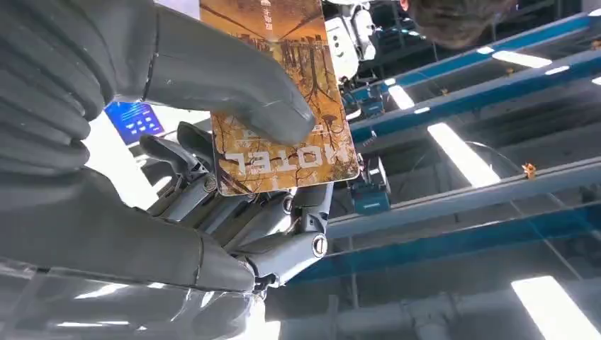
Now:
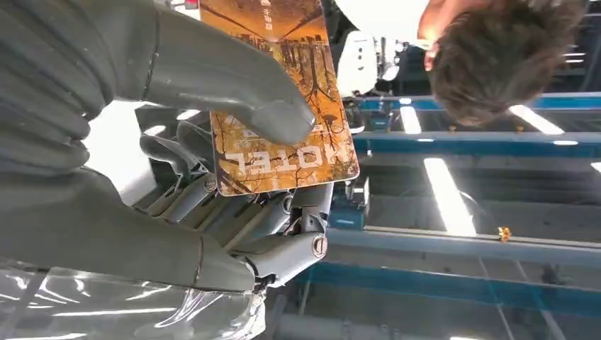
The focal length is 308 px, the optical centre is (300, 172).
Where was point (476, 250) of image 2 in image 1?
[506, 195]
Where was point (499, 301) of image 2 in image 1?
[545, 236]
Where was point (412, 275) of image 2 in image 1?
[451, 237]
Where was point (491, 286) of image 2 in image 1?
[533, 223]
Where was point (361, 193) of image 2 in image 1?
[378, 173]
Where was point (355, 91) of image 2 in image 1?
[342, 77]
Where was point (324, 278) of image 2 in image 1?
[368, 266]
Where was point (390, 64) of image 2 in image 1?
[367, 43]
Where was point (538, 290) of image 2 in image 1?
[582, 212]
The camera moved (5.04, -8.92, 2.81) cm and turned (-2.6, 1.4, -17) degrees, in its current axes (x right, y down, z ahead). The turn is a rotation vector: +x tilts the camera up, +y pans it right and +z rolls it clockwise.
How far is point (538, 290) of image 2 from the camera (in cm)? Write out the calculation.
Same point in image 1: (582, 212)
Lens distortion: small
Corrected for the turn = (582, 212) rotated by (2.6, -1.4, 17) degrees = (545, 274)
Disparity in y = 274 − 290 = -16 px
Pixels from centre = 274 − 172 = 102 px
Depth = (focal length × move down − pixels from centre × move ahead) / disparity = (308 × (-8.92) − 102 × 2.81) / (-16) = (-2747.36 − 286.62) / (-16) = -3033.98 / (-16) = 189.6 cm
